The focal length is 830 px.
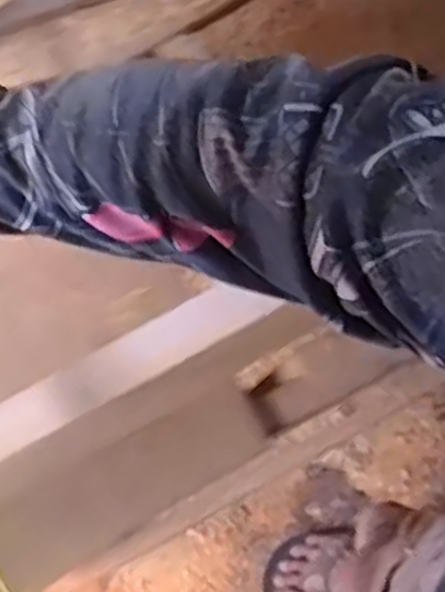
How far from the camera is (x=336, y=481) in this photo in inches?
55.30

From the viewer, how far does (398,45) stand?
1.513m

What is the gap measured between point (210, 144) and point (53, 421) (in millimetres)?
224

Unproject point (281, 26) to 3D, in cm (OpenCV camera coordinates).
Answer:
(11.6, -52.0, 155.8)

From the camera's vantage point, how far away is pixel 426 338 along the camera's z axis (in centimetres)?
28.4

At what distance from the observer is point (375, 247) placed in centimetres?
28.3

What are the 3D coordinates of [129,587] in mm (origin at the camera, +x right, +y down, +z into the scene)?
(-151, 450, 1386)

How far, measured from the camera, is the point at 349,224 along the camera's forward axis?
28.8 cm

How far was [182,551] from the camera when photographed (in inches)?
54.02

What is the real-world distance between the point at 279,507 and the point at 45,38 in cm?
90.9

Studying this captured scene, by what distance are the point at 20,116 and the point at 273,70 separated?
0.403ft

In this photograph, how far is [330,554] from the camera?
1.374 meters

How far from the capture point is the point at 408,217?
27.6cm

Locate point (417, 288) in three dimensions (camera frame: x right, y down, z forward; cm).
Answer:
(6.2, -0.4, 27.8)

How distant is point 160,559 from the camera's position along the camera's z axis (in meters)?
1.381

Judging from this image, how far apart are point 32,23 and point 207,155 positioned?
46.5 centimetres

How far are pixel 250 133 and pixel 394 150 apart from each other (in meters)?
0.073

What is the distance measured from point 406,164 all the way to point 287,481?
117.8 cm
